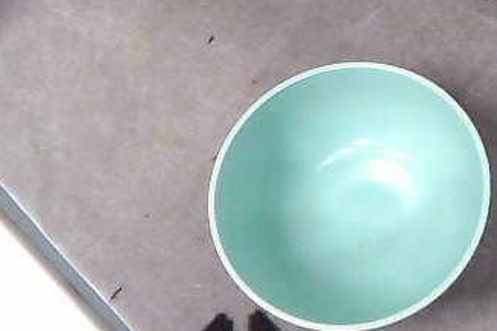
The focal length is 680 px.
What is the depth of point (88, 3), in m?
0.453
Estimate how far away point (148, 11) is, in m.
0.432
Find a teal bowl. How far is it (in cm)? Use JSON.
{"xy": [348, 195], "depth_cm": 34.4}
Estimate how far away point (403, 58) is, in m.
0.360
